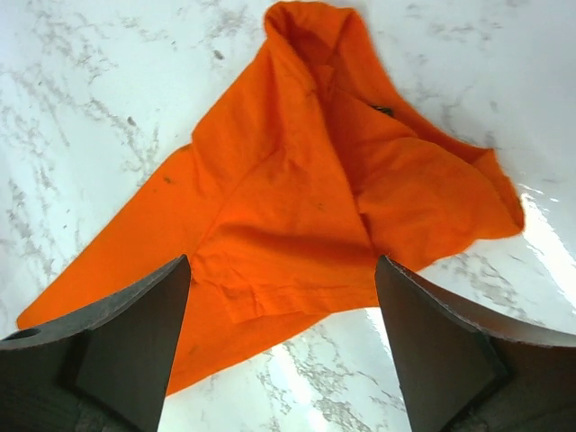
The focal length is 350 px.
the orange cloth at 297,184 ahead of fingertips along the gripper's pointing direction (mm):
112
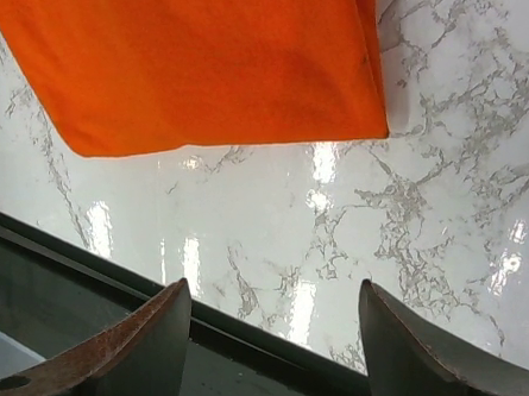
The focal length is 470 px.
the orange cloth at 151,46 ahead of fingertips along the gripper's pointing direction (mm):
128
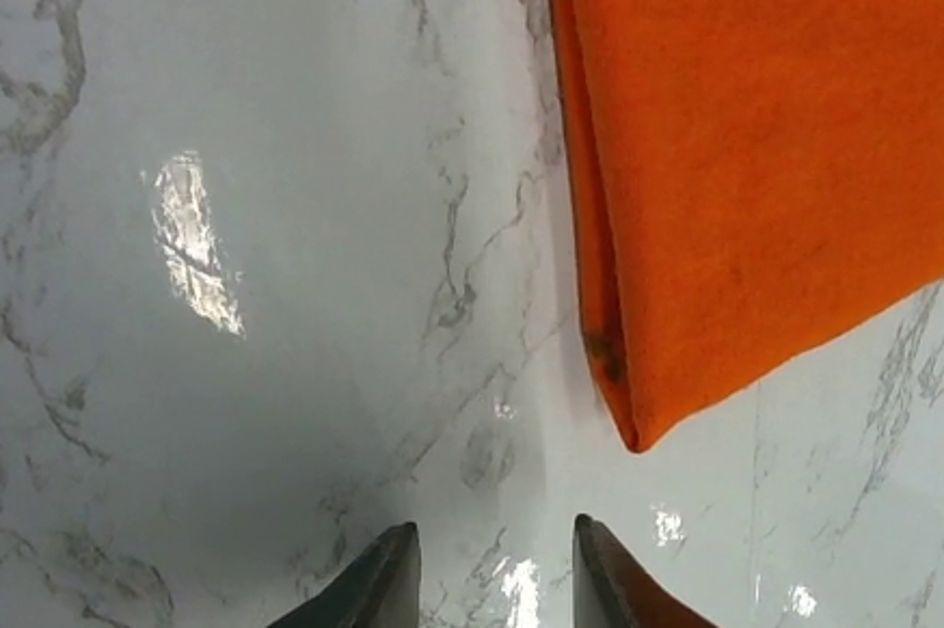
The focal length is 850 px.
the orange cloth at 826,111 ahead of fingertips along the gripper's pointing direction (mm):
71
